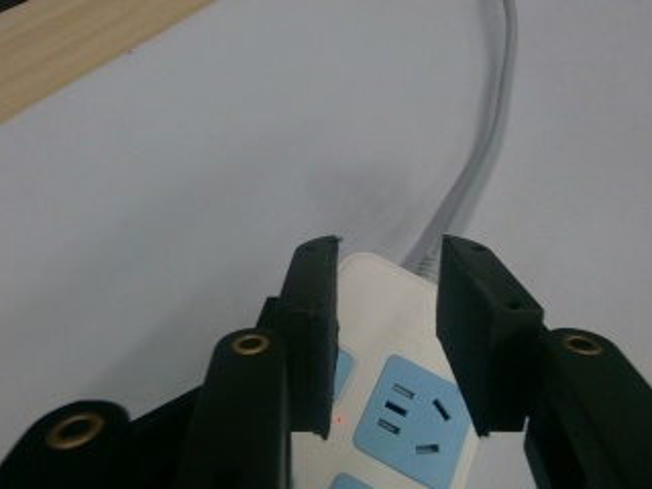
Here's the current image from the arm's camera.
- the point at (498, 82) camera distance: 271 millimeters
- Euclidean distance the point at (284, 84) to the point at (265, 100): 16 millimeters
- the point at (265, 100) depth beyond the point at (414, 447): 100 millimeters
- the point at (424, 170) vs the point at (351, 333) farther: the point at (424, 170)
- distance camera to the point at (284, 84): 249 millimeters
